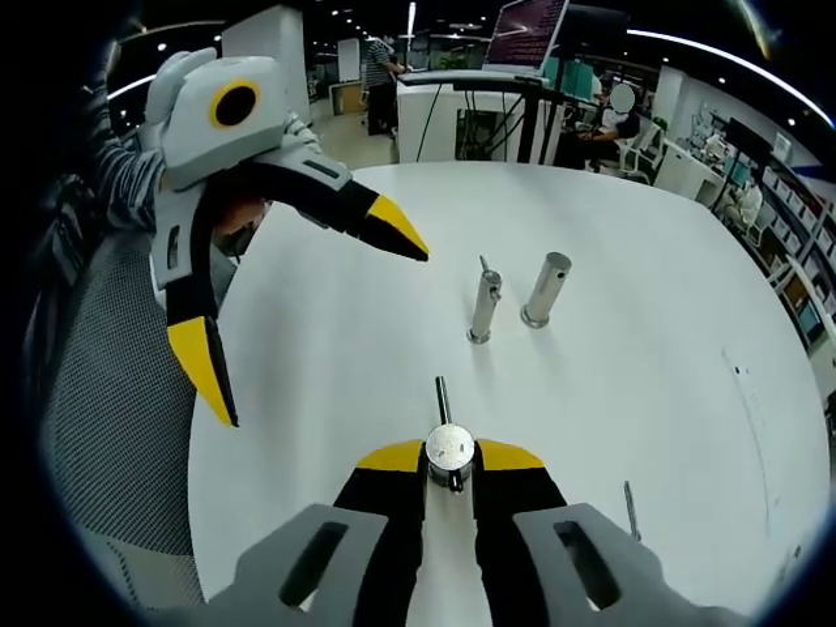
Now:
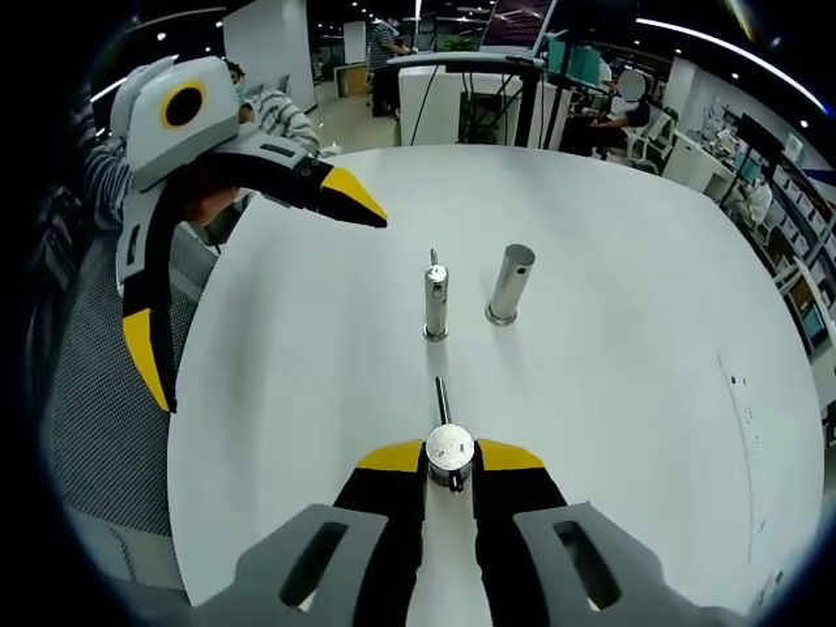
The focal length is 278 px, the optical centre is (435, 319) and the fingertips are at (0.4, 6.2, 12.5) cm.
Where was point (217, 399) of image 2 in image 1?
[248, 409]
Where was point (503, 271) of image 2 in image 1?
[543, 276]
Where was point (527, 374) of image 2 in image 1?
[564, 370]
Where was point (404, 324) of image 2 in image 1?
[436, 328]
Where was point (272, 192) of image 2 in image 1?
[311, 212]
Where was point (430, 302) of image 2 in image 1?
[481, 304]
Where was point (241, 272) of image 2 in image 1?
[263, 284]
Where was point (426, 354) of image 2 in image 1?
[472, 356]
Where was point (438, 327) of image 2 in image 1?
[483, 329]
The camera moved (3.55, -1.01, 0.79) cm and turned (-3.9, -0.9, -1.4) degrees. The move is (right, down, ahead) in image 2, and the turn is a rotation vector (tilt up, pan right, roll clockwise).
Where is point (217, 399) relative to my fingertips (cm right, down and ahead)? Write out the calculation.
Match in image 1: (248, 409)
Lens distortion: too large to triangulate
Depth by eye: about 16.6 cm
Right of the camera: about -17.6 cm
Down from the camera: about 6.4 cm
Offset = (right, down, depth) - fingertips = (-17.6, 6.4, 16.6) - (0.4, 6.2, 12.5) = (-18.0, 0.2, 4.1) cm
Between the fingers? no
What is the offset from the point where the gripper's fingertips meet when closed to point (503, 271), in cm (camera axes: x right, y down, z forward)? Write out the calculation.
Match in image 1: (543, 276)
Lens distortion: too large to triangulate
Depth by eye: about 17.3 cm
Right of the camera: about 4.4 cm
Down from the camera: about -3.1 cm
Offset = (right, down, depth) - fingertips = (4.4, -3.1, 17.3) - (0.4, 6.2, 12.5) = (4.0, -9.3, 4.8) cm
Between the fingers? no
